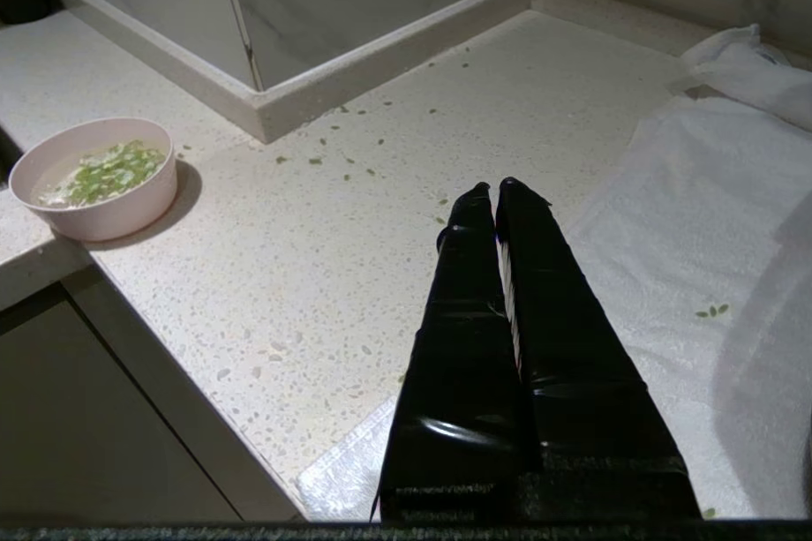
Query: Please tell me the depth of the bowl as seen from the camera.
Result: 43.0 centimeters.
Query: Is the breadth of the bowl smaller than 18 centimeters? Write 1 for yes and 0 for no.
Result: 1
